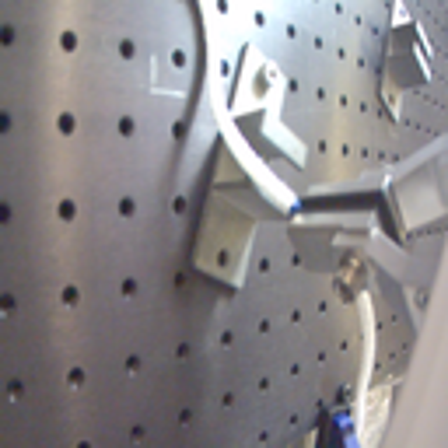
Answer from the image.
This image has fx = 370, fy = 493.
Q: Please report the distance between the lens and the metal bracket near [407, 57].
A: About 0.249 m
